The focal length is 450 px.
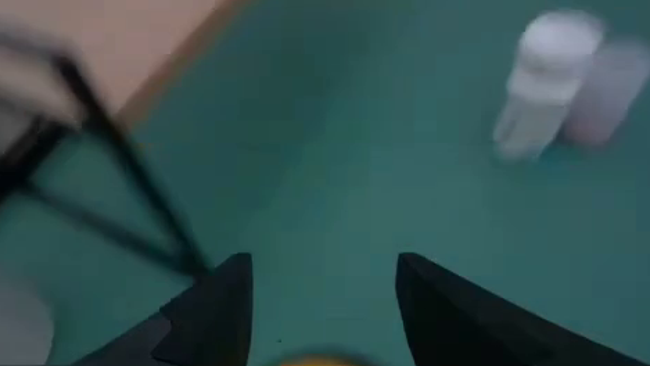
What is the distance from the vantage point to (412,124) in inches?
13.85

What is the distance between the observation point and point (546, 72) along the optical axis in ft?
0.864

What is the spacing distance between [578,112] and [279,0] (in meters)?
0.299

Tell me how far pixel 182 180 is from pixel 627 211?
30.3cm

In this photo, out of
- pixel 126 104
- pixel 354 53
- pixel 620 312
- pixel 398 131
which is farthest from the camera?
pixel 354 53

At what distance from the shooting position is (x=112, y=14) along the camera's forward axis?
8.66 inches

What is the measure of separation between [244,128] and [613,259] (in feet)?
0.877

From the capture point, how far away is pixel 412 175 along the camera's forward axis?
0.325 m

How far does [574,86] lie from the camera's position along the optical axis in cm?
26.6

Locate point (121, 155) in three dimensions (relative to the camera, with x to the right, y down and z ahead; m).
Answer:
(-0.082, -0.011, 0.175)

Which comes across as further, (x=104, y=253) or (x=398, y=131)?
(x=398, y=131)

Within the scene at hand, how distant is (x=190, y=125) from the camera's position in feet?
1.221

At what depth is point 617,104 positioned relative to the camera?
0.287 meters

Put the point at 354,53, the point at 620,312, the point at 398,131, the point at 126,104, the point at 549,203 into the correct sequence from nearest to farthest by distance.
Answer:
the point at 126,104, the point at 620,312, the point at 549,203, the point at 398,131, the point at 354,53

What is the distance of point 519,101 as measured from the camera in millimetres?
285

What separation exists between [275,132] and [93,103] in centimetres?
21.5

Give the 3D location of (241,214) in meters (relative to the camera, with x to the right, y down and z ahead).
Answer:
(-0.060, 0.022, 0.317)

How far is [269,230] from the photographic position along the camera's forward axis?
1.010 feet

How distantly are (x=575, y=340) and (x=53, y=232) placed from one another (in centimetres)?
35.2

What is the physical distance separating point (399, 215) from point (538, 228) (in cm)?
8.5

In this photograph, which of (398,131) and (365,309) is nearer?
(365,309)

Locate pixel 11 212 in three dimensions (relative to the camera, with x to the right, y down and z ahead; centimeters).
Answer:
(-25.0, 2.4, 33.5)

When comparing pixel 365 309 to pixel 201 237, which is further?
pixel 201 237
